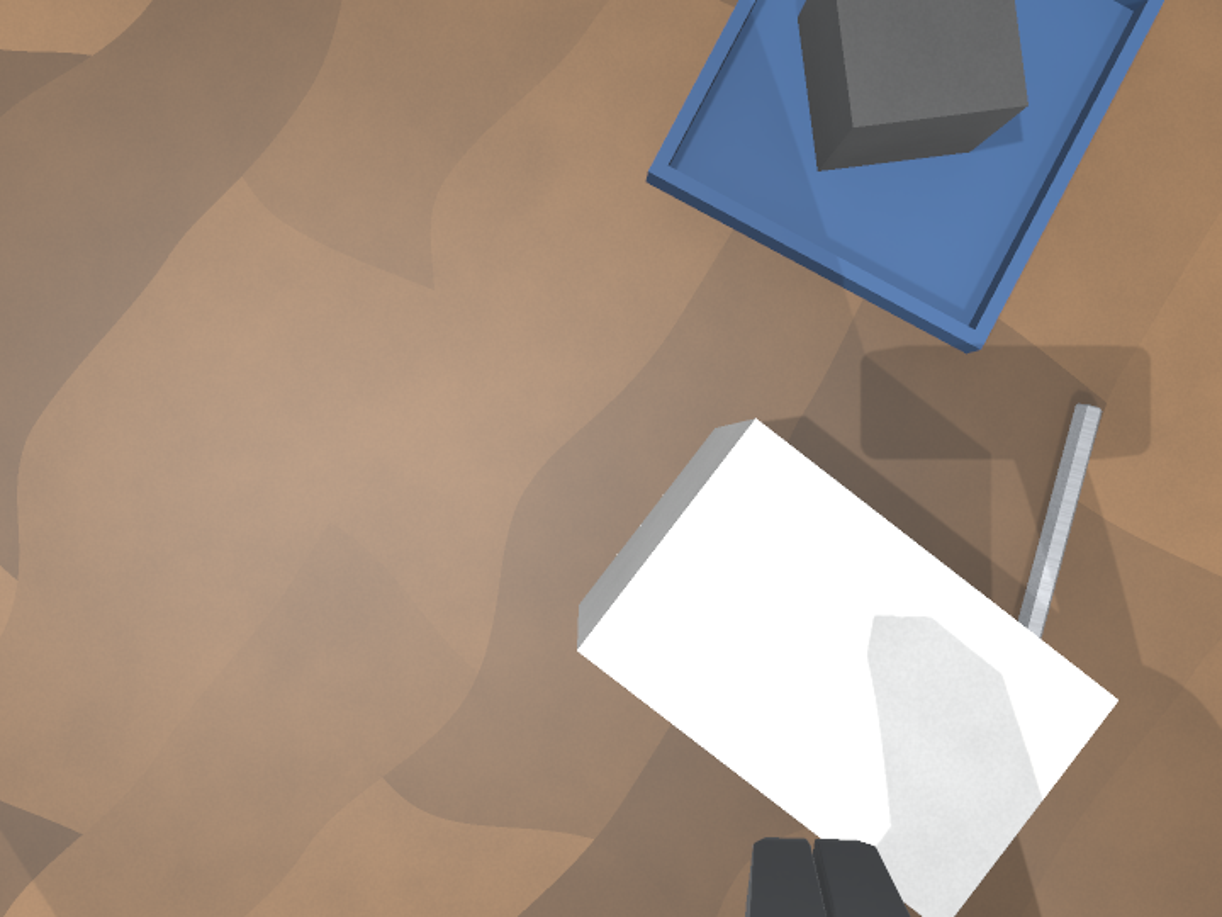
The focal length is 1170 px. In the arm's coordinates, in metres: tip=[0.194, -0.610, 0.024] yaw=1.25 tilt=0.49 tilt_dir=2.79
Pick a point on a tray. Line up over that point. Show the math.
Tray: pixel (908, 213)
Spot straight below the gripper: (689, 649)
Offset right in the picture ≈ 0.057 m
Offset up in the picture ≈ 0.098 m
Picture right, in the arm's axes = (cos(yaw), sin(yaw)) = (cos(1.25), sin(1.25)) = (0.315, 0.949)
Picture up, in the arm's axes = (-sin(yaw), cos(yaw)) = (-0.949, 0.315)
Move = offset right * picture right + offset up * picture up = 0.057 * (0.315, 0.949) + 0.098 * (-0.949, 0.315) = (-0.075, 0.085) m
Target = tip + move = (0.194, -0.610) + (-0.075, 0.085) = (0.119, -0.525) m
Length of the move = sqrt((-0.075)^2 + 0.085^2) = 0.113 m
Lined up before the move (within 0.02 m)? 0.113 >= 0.02, so no
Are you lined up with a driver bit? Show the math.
Driver bit: pixel (1059, 518)
Spot straight below the gripper: (689, 649)
Offset right in the picture ≈ 0.096 m
Offset up in the picture ≈ 0.023 m
Picture right, in the arm's axes = (cos(yaw), sin(yaw)) = (cos(1.25), sin(1.25)) = (0.315, 0.949)
Picture up, in the arm's axes = (-sin(yaw), cos(yaw)) = (-0.949, 0.315)
Move = offset right * picture right + offset up * picture up = 0.096 * (0.315, 0.949) + 0.023 * (-0.949, 0.315) = (0.008, 0.098) m
Target = tip + move = (0.194, -0.610) + (0.008, 0.098) = (0.202, -0.512) m
Length of the move = sqrt(0.008^2 + 0.098^2) = 0.098 m
Lined up (within 0.02 m)? 0.098 >= 0.02, so no
